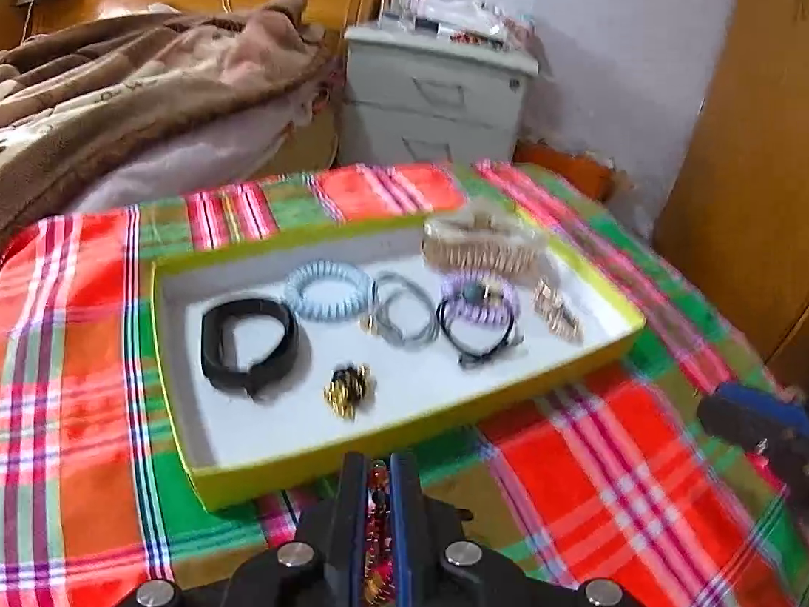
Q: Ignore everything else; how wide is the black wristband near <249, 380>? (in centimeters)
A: 5.1
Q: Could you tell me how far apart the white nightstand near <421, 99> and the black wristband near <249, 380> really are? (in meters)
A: 0.838
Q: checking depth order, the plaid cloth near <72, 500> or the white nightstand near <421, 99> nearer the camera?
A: plaid cloth
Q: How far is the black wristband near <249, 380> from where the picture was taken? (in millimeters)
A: 218
